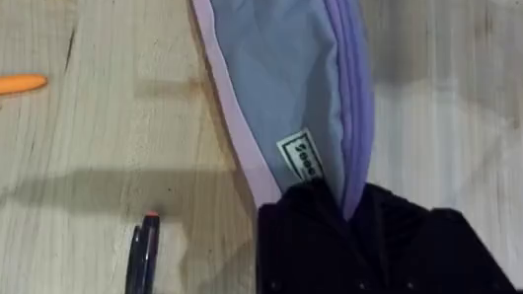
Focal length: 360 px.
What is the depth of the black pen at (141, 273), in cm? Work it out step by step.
True size ≈ 1.6 cm
Opposite edges: (127, 271), (153, 275)
Size in pixels = √((153 - 127)² + (275 - 271)²) = 26 px
Depth = focal length · true size / size in pixels = 360 · 1.6 / 26 = 22.2 cm
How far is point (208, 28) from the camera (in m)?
0.222
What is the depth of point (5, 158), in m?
0.221
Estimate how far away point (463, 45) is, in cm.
31.2
